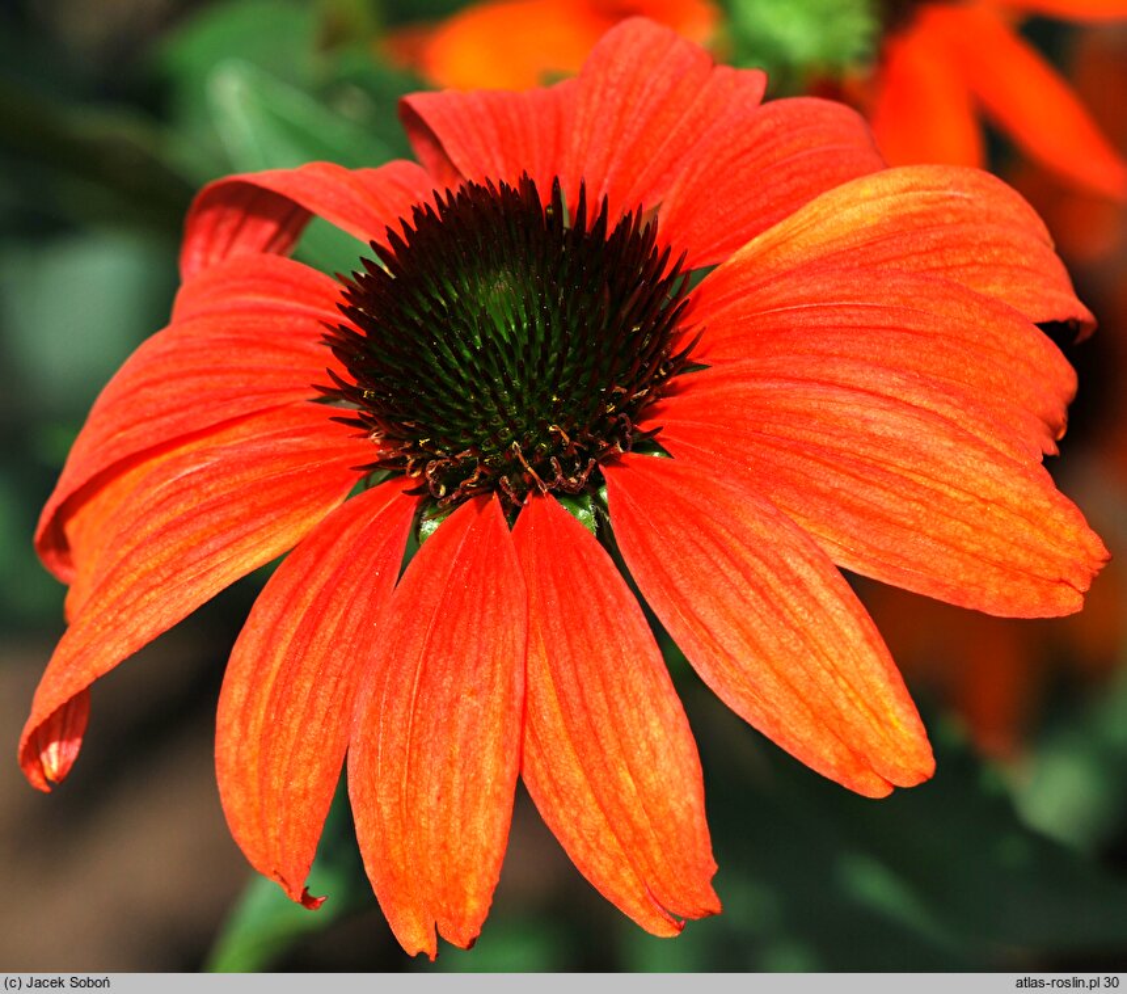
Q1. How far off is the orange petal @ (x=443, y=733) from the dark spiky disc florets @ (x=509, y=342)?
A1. 0.038 m

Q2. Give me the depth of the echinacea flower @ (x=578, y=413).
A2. 0.171 m

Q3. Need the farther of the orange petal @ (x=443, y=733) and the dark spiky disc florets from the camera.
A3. The dark spiky disc florets

